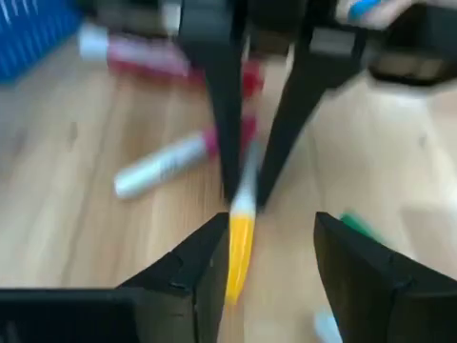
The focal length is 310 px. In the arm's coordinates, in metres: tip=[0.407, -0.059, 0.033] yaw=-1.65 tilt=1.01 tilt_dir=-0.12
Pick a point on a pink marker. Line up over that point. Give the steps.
Pink marker: at (155, 168)
Spot straight below the gripper: (262, 271)
Offset right in the image ≈ -0.055 m
Offset up in the image ≈ 0.048 m
Image right, in the arm's axes = (cos(yaw), sin(yaw)) = (cos(-1.65), sin(-1.65)) = (-0.079, -0.997)
Image up, in the arm's axes = (-sin(yaw), cos(yaw)) = (0.997, -0.079)
Move = offset right * image right + offset up * image up = -0.055 * (-0.079, -0.997) + 0.048 * (0.997, -0.079) = (0.052, 0.051) m
Goal = tip + move = (0.407, -0.059) + (0.052, 0.051) = (0.459, -0.008) m
Distance to move = sqrt(0.052^2 + 0.051^2) = 0.073 m
Lined up already (within 0.02 m)? 0.073 >= 0.02, so no
